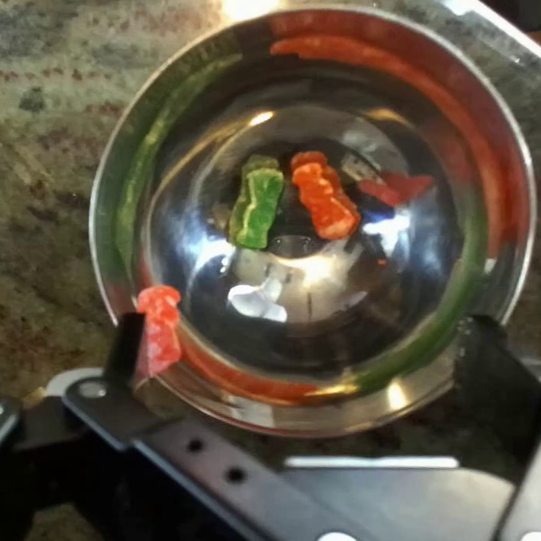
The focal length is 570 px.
**Question:** longest dimension the orange-red gummy bear at pixel 324,196
Answer in centimeters. Answer in a sentence.
**Answer:** Based on the photo, the length of the orange-red gummy bear at pixel 324,196 is estimated at 2.9 cm.

**Question:** I'm about to grab the orange-red gummy bear at pixel 324,196. How wide is it? Answer in centimeters. Answer in a sentence.
**Answer:** The real-world width of the orange-red gummy bear at pixel 324,196 is close to 1.3 cm.

**Question:** What's the distance from my viewpoint to the green gummy bear at pixel 257,202? Answer in centimeters. Answer in a sentence.
**Answer:** The camera sees the green gummy bear at pixel 257,202 at a depth of 20.3 cm.

**Question:** Please compute the straight-line distance between the green gummy bear at pixel 257,202 and the orange-red gummy bear at pixel 324,196. Answer in centimeters. Answer in a sentence.
**Answer:** Taking depth into account, the green gummy bear at pixel 257,202 and the orange-red gummy bear at pixel 324,196 are 2.3 cm apart.

